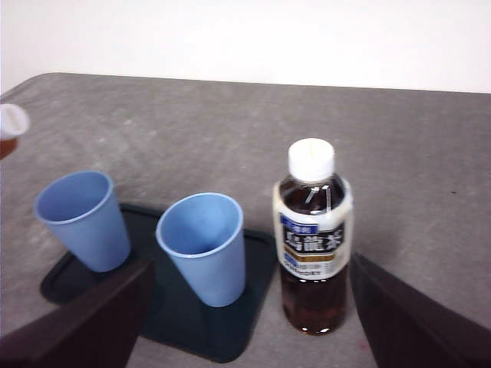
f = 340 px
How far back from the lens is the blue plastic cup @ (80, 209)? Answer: 38.6 cm
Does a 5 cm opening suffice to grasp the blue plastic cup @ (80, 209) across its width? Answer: no
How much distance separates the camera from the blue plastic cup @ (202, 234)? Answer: 34.7 cm
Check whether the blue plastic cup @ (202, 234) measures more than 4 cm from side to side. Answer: yes
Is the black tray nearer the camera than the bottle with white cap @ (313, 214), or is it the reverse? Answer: the bottle with white cap
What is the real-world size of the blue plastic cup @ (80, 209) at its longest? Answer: 11.2 cm
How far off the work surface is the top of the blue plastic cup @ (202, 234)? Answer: 8.3 cm
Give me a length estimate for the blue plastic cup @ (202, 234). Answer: 10.1 cm
